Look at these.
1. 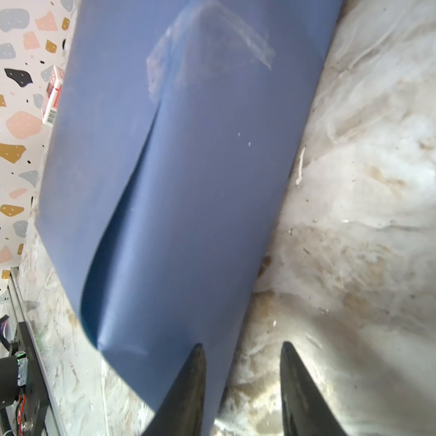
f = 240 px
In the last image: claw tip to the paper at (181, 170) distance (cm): 6.9
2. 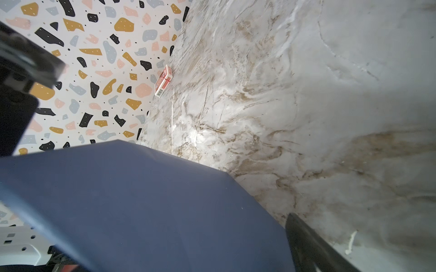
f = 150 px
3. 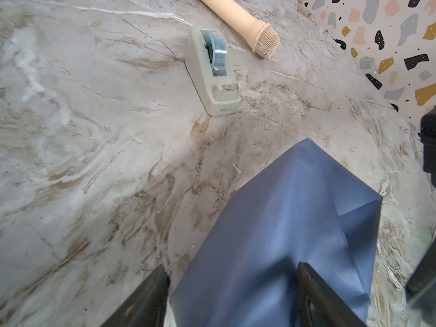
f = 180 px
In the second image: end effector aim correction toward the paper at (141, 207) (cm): left: 3.4 and up: 2.6
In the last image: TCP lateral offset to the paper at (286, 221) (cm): right: 3.1
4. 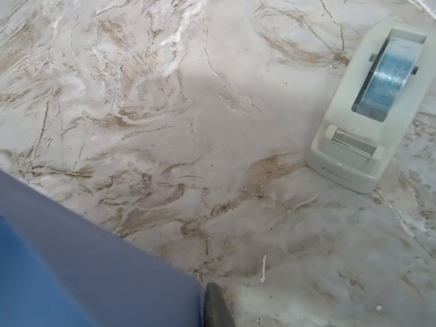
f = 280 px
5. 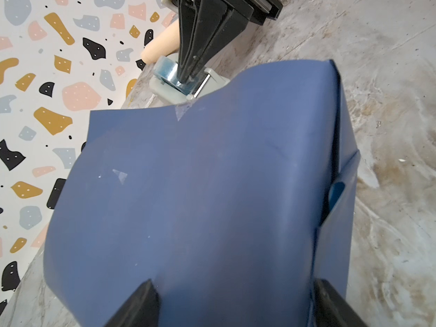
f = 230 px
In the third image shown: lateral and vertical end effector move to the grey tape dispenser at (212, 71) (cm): left: 2.6 and up: 9.1
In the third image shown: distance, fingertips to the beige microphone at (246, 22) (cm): 39.4
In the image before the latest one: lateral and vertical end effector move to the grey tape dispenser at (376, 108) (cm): right: 13.6 and up: 1.7
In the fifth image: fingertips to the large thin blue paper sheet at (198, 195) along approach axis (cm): 2.8
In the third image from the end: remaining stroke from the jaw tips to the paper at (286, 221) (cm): 1.8
